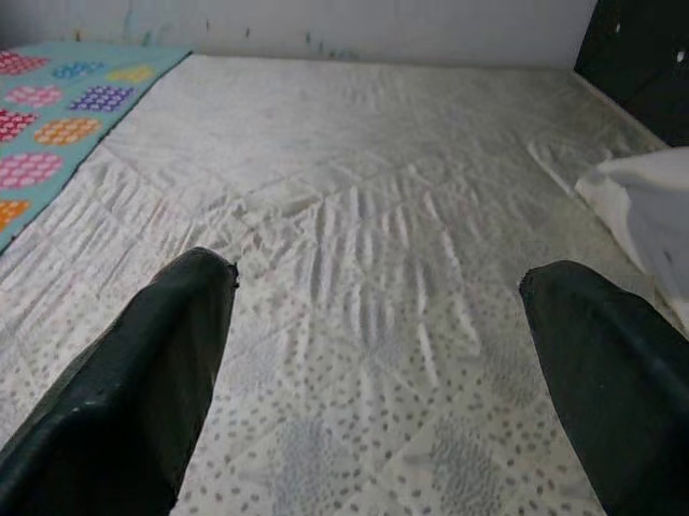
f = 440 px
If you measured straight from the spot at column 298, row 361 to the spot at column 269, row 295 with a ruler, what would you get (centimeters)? 11.7 cm
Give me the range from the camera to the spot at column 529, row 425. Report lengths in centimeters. 46.4 cm
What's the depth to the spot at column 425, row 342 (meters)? 0.543 m
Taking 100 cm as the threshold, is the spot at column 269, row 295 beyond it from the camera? no
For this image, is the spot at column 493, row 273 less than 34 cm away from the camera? no
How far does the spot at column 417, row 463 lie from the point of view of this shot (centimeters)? 42.9 cm
